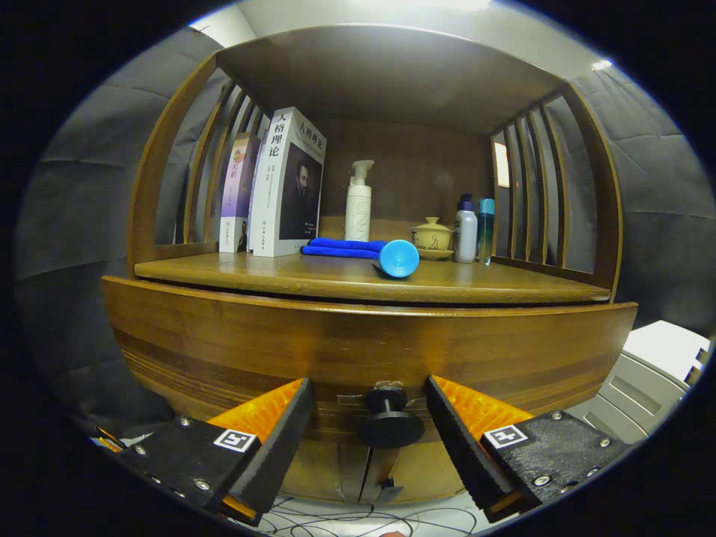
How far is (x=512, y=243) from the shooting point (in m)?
0.41

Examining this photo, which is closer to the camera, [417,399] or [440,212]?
[417,399]

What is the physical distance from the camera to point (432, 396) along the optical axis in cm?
12.3

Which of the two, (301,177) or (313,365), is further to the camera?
(301,177)

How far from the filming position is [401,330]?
0.460 feet

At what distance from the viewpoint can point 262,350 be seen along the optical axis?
0.14 metres

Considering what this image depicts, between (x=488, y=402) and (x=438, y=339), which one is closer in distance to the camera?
(x=488, y=402)

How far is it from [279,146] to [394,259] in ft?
0.85

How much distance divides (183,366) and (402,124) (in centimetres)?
63.4

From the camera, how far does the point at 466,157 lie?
48.5cm

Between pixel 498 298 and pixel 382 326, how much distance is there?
0.323ft

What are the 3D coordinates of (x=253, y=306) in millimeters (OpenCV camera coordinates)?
(-65, 27, 141)

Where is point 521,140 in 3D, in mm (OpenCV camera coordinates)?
(316, -295, 333)

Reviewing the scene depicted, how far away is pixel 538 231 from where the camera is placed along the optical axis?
1.067ft

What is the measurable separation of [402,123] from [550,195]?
0.38 meters

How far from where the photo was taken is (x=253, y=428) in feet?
0.26

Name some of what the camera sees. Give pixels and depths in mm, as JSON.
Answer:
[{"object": "blue cup", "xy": [398, 258], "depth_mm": 186}, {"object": "countertop", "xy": [359, 280], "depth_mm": 181}, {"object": "folded blue cloth", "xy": [344, 245], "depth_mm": 370}, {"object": "drawer knob", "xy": [391, 419], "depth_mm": 105}]

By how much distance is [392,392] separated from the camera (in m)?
0.14
